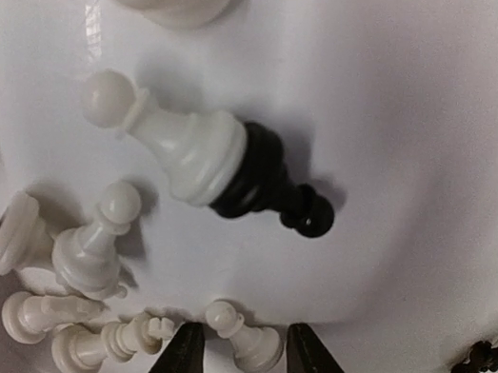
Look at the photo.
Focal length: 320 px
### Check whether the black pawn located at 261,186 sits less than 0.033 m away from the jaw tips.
no

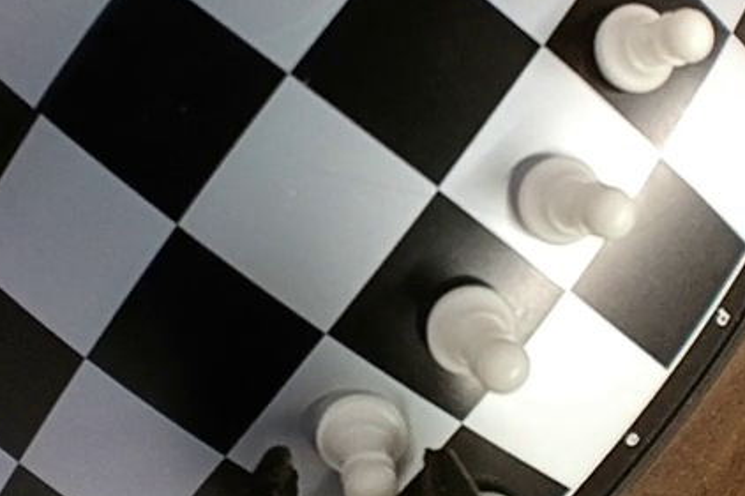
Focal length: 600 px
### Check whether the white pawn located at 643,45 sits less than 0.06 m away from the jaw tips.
no

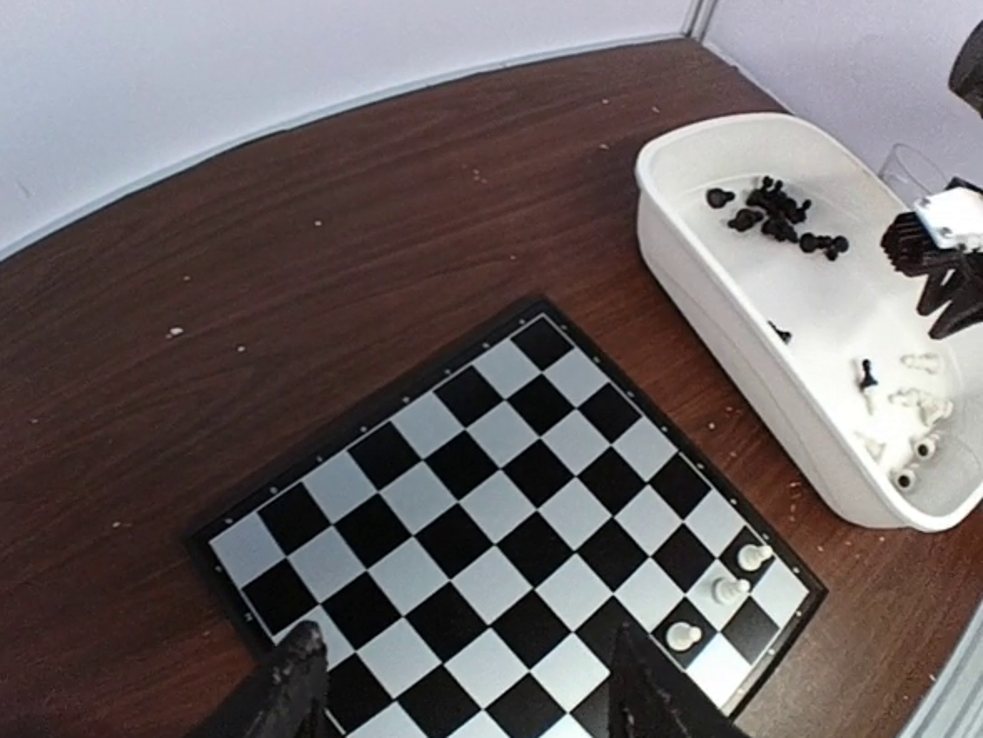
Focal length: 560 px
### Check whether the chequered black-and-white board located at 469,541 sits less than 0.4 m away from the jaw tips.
yes

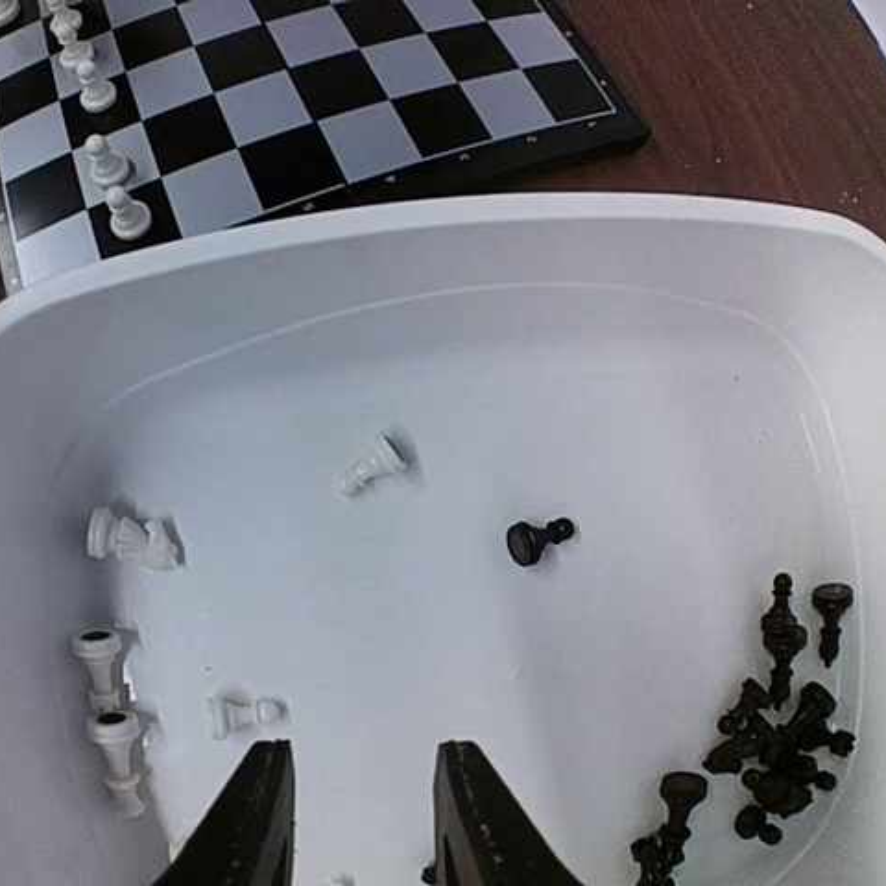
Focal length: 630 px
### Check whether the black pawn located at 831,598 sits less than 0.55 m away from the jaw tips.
yes

